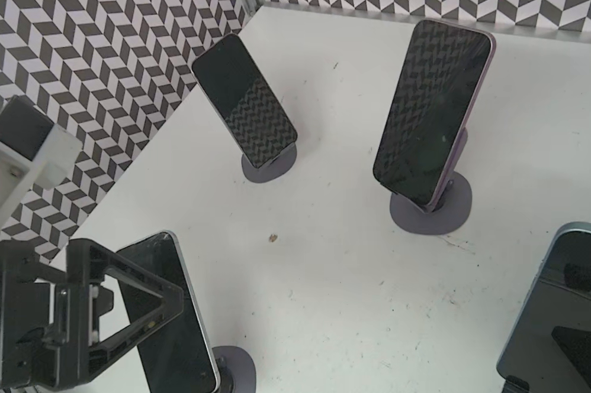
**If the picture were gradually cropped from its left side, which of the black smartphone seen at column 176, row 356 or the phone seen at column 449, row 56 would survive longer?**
the phone

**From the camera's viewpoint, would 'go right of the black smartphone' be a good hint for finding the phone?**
yes

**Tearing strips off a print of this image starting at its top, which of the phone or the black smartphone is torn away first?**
the phone

